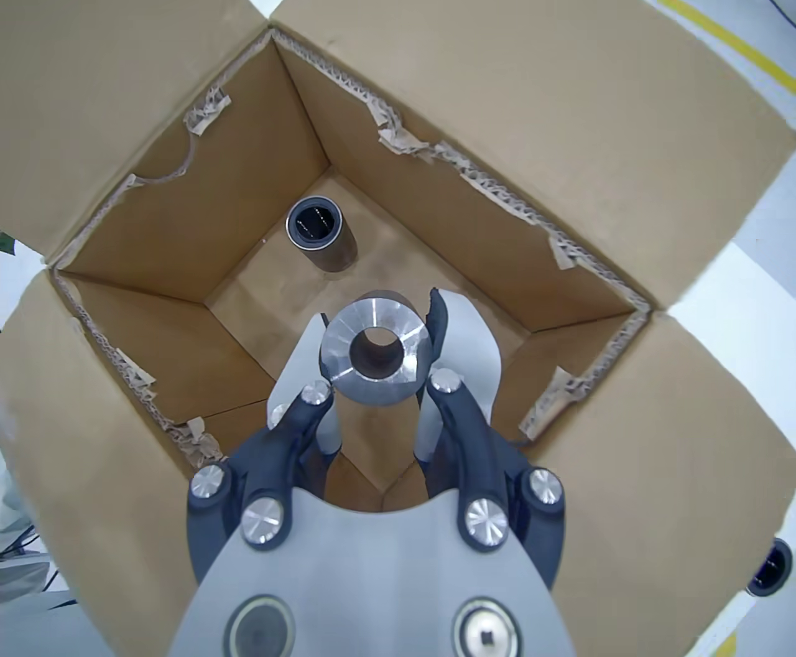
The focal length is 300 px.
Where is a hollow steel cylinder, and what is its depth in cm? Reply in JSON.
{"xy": [347, 372], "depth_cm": 9.8}
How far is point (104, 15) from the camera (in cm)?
15.6
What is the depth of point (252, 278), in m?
0.332
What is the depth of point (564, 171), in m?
0.145
